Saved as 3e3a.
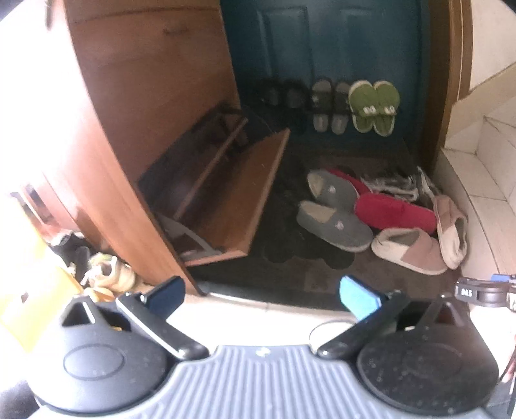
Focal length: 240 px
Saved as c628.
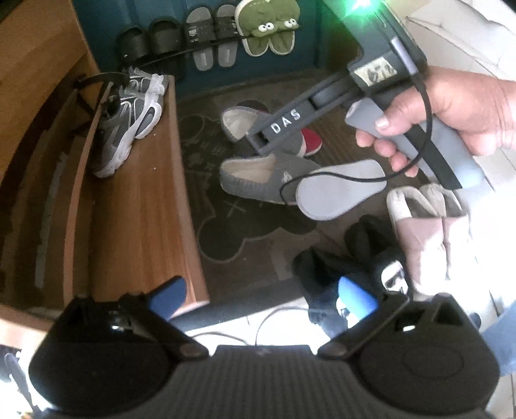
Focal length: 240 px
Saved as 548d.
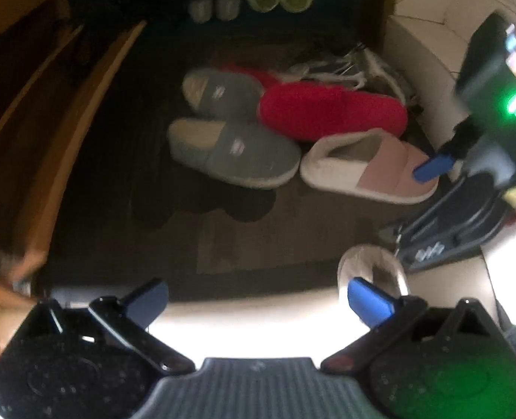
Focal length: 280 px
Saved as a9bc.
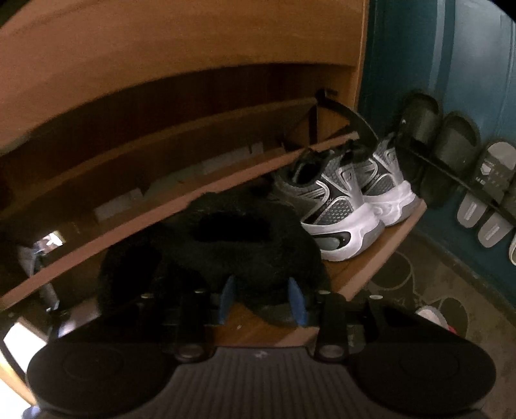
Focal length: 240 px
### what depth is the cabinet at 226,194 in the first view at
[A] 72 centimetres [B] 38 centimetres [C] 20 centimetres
A

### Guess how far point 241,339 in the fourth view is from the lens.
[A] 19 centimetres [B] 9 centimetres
A

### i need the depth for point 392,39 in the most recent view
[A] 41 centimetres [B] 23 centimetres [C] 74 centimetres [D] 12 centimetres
A

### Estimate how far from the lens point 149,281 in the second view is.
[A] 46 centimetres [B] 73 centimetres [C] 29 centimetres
C

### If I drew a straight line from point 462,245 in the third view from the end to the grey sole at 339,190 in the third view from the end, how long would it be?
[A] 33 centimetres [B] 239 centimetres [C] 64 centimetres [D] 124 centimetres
A

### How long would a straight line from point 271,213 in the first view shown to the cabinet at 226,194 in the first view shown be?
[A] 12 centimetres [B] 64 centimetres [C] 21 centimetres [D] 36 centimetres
C

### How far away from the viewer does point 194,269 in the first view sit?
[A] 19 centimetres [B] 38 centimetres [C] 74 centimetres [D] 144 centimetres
C

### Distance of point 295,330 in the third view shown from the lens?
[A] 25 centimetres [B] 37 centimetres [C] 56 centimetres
B

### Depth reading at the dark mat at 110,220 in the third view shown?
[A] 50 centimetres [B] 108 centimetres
A

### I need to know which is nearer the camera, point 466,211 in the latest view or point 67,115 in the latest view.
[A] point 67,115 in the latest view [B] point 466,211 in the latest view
A

